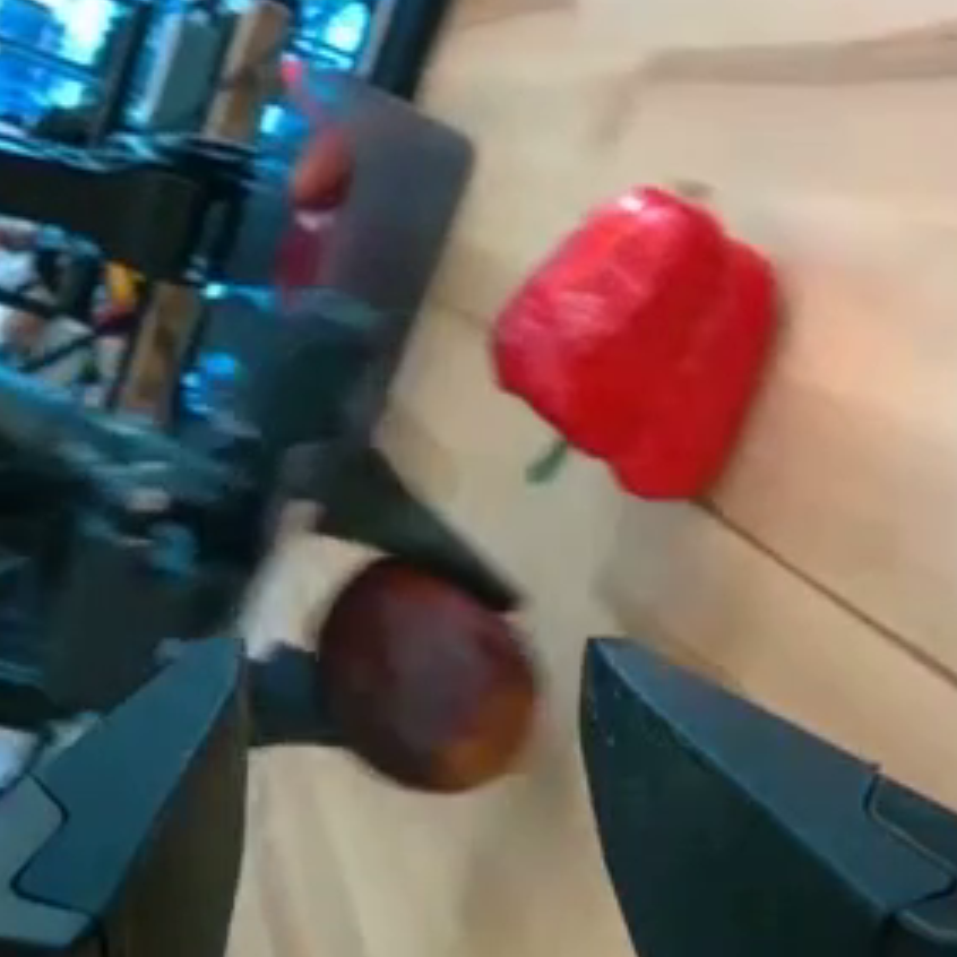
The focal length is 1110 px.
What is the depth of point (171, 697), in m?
0.091
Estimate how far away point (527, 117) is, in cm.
51.0
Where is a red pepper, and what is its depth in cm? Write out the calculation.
Location: (632, 330)
Edge pixels: (572, 442), (731, 243)
Apparent span = √((731 − 572)² + (442 − 243)²) = 255 px
Actual span ≈ 6.6 cm
Distance = focal length × actual span ÷ apparent span = 1110 × 6.6 ÷ 255 = 28.7 cm
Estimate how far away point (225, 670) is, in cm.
9.7
